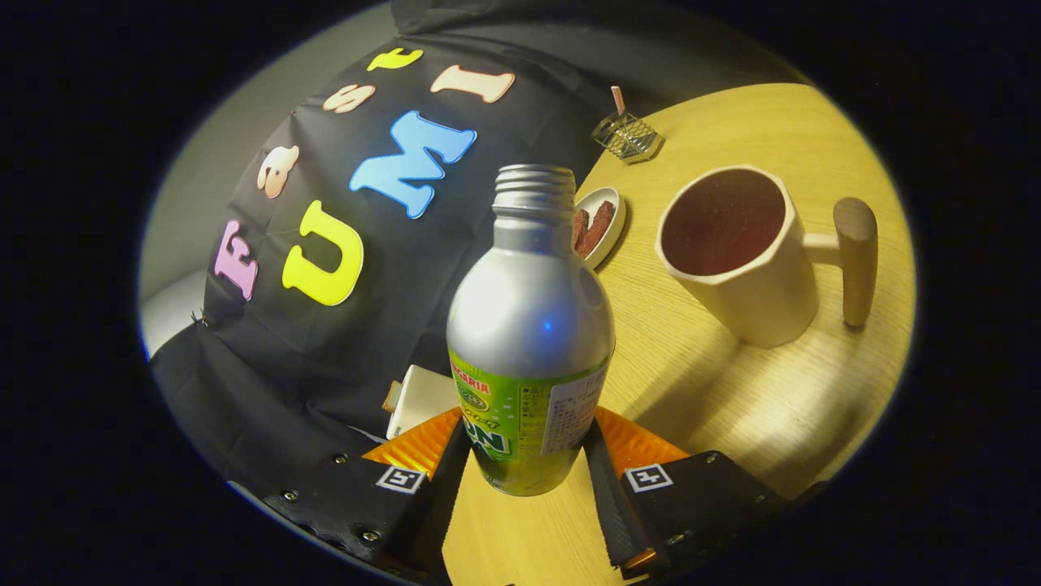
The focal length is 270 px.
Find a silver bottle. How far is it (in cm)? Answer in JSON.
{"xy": [529, 314], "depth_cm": 7.7}
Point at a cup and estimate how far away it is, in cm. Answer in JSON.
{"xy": [735, 247], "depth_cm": 14.9}
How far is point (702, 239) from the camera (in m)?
0.151
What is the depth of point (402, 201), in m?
0.669
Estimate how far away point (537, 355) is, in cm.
7.6
